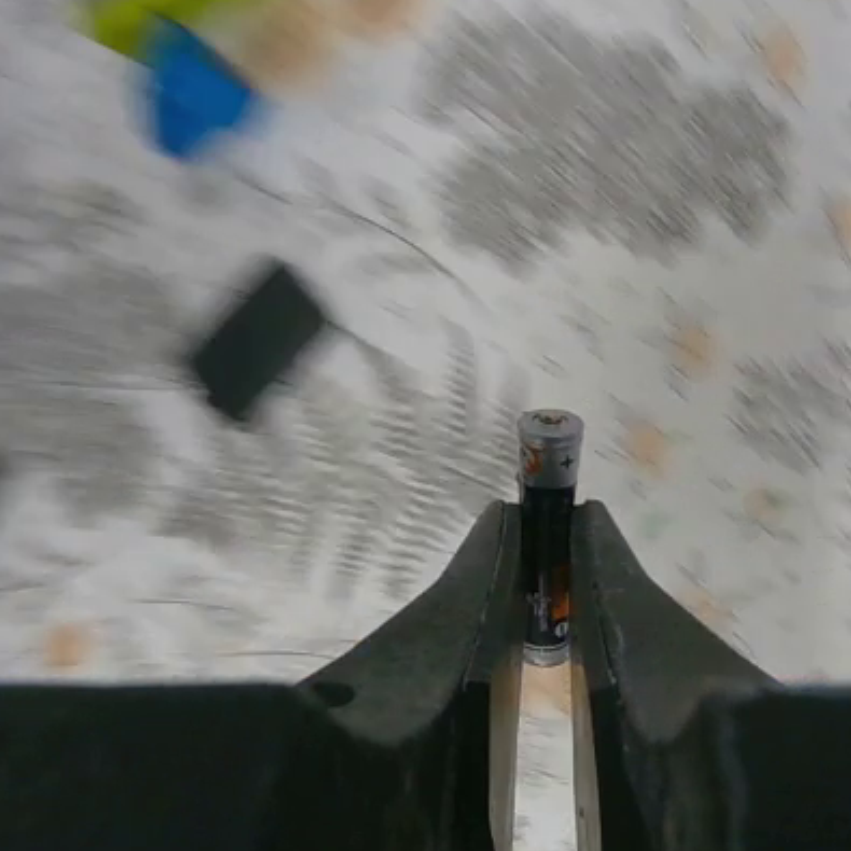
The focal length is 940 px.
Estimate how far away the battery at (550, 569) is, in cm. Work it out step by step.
Real size ≈ 3.8 cm
Edges: (550, 410), (550, 664)
Apparent size = 664 − 410 = 254 px
Depth = focal length × real size / apparent size = 940 × 3.8 / 254 = 14.1 cm
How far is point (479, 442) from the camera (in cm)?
32.2
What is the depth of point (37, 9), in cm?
37.2
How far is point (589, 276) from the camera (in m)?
0.311
